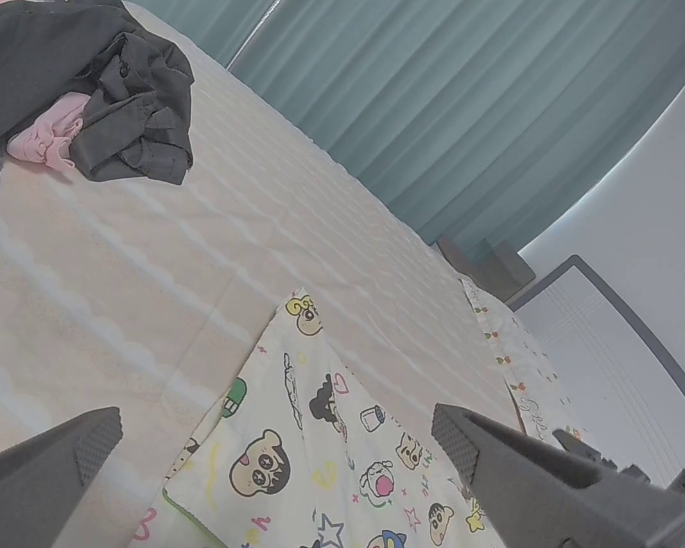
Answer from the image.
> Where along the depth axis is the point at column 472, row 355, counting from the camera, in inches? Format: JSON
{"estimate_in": 31.4}
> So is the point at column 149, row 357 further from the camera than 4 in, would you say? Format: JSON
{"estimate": true}
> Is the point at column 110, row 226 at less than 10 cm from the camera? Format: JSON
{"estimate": false}
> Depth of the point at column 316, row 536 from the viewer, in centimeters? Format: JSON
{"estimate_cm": 20.5}
